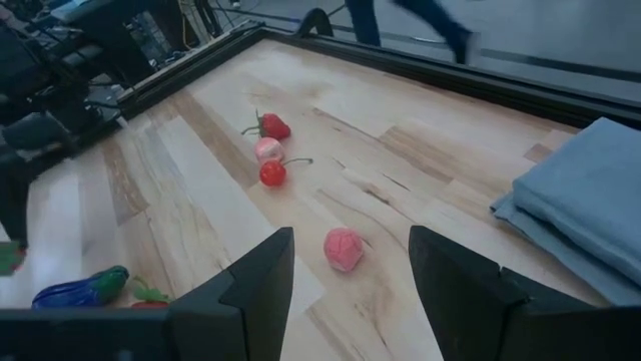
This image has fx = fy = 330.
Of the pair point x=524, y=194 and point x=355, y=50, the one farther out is point x=355, y=50.
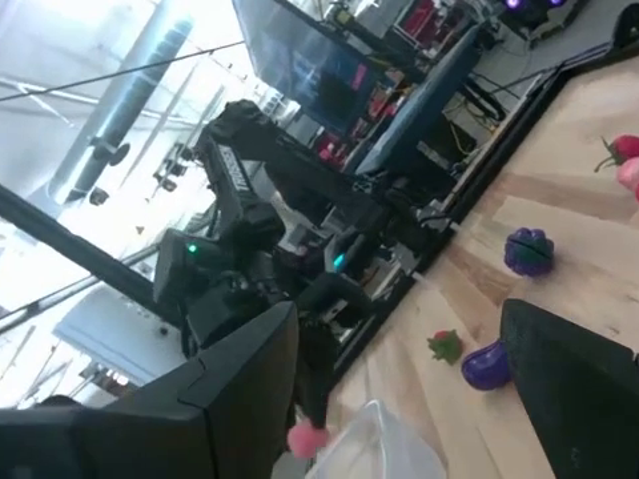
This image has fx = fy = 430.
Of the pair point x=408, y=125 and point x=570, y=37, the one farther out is point x=570, y=37.
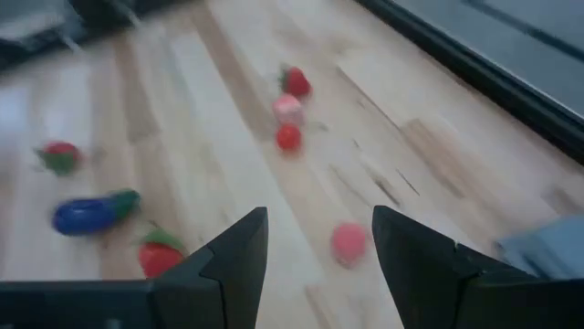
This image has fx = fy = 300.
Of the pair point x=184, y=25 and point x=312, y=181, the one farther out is point x=184, y=25.
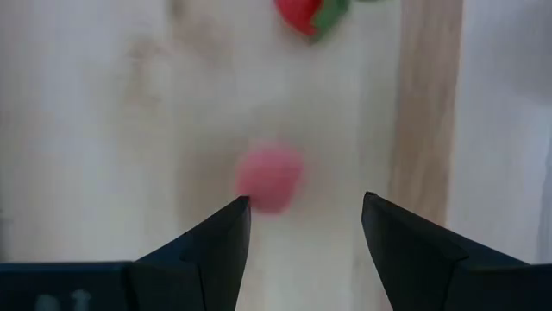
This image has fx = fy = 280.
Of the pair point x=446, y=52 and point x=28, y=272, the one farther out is point x=446, y=52.
